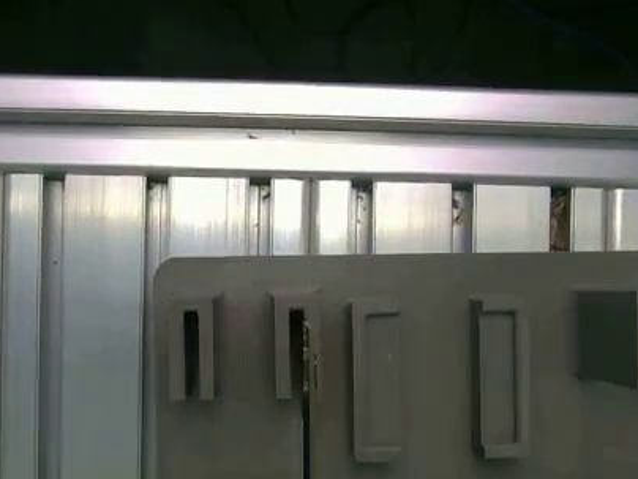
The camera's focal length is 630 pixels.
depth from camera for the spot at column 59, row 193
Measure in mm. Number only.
240
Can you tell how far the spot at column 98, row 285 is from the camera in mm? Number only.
236
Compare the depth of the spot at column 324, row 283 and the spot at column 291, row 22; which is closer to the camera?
spot at column 324, row 283
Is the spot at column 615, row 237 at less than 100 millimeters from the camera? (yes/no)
No.
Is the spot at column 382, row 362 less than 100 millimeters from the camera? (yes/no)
No.
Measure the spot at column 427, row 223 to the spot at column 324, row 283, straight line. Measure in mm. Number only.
48
